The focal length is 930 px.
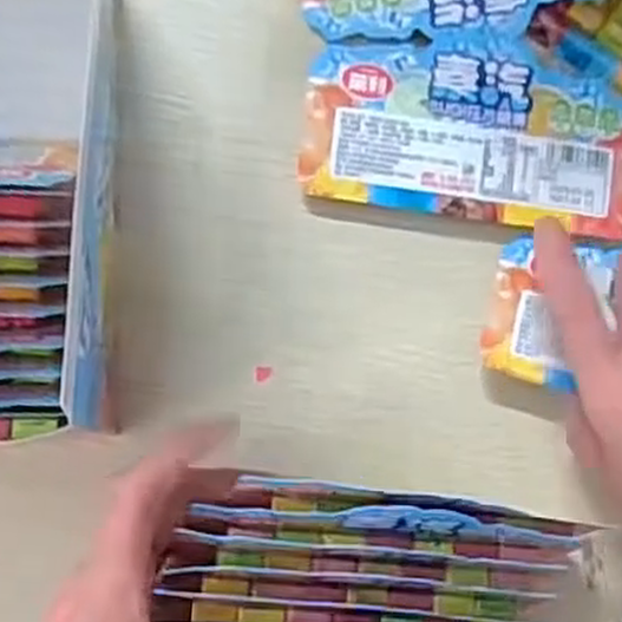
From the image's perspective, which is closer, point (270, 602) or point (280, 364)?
point (270, 602)

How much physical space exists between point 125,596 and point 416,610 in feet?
0.350

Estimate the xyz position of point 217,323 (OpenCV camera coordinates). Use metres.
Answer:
(-0.038, 0.007, 0.400)

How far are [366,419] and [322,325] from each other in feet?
0.145

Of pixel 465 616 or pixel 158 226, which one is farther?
pixel 158 226

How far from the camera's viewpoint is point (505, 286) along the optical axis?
0.395m

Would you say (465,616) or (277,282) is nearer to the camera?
(465,616)

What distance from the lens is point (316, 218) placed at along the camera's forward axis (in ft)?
1.322

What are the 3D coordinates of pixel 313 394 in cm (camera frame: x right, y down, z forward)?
(0.1, 3.6, 39.5)

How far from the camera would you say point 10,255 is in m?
0.358

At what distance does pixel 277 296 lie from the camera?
1.316 feet

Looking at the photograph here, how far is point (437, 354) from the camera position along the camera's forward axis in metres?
0.396

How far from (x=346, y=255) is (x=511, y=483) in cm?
12.0

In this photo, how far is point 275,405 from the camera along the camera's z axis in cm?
39.3

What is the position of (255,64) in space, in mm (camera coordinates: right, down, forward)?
(-22, -103, 414)

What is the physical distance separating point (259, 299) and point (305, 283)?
0.020m

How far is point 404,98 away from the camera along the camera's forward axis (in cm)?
40.6

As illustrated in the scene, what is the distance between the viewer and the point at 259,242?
40.4 cm

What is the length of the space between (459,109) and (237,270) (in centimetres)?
11.7

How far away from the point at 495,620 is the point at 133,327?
188 mm

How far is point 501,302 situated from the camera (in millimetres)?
393
